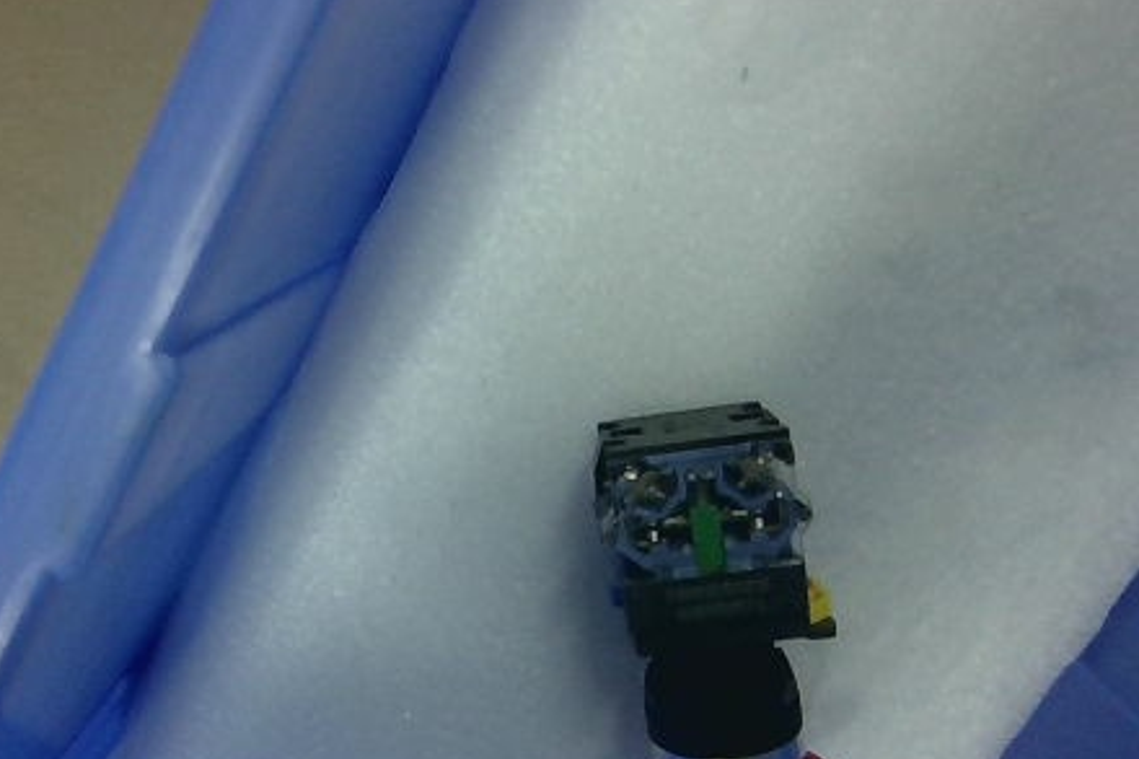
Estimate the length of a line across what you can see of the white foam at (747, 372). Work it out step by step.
Real size ≈ 16.5 cm
Endpoints: (391, 197), (1137, 564)
Apparent size = √((1137 − 391)² + (564 − 197)²) = 831 px
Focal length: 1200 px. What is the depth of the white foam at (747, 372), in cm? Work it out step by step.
Distance from the camera = focal length × real size ÷ apparent size = 1200 × 16.5 ÷ 831 = 23.8 cm
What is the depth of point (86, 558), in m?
0.144
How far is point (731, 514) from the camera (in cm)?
21.6
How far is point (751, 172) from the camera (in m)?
0.229
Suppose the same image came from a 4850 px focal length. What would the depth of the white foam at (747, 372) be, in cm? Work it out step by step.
Distance from the camera = focal length × real size ÷ apparent size = 4850 × 16.5 ÷ 831 = 96.3 cm
